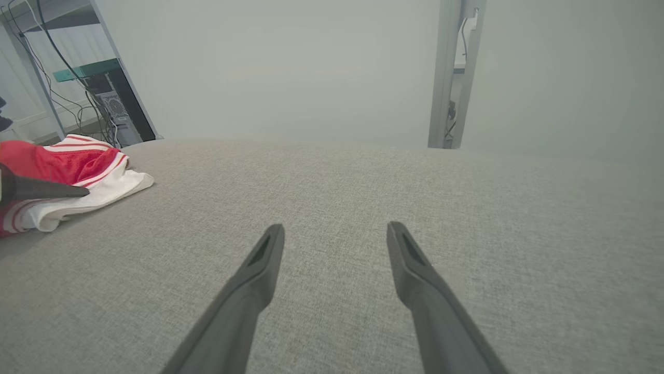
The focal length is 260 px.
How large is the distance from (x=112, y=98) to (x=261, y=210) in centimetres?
176.9

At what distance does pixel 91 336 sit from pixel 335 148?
11.27 inches

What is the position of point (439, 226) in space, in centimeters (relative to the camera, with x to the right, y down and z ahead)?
(7.5, 1.3, 17.8)

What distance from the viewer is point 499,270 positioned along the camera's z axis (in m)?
0.143

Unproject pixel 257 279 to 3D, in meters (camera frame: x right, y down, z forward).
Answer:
(-0.023, 0.022, 0.079)

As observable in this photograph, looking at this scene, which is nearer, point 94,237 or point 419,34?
point 94,237

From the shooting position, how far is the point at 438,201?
0.665 feet

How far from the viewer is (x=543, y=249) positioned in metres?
0.152

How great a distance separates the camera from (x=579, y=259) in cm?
14.3

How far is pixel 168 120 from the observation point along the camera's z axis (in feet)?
2.896

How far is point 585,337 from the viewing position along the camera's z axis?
0.108 m

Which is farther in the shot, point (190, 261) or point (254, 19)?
point (254, 19)

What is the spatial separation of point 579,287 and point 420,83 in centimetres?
49.4

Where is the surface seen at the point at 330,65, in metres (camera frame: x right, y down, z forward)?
(-0.003, -0.317, 0.567)

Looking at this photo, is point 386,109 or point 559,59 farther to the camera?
point 386,109

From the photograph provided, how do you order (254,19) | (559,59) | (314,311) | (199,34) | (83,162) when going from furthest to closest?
(199,34) > (254,19) > (559,59) > (83,162) > (314,311)

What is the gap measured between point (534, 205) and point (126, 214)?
1.160ft

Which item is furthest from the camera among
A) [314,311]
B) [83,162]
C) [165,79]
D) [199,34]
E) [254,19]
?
[165,79]

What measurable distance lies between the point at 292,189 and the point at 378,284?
13.3cm

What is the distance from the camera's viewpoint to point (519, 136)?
1.651 feet

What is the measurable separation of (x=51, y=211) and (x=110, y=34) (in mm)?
853

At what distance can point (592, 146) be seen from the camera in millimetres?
459

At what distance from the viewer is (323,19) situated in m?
0.519
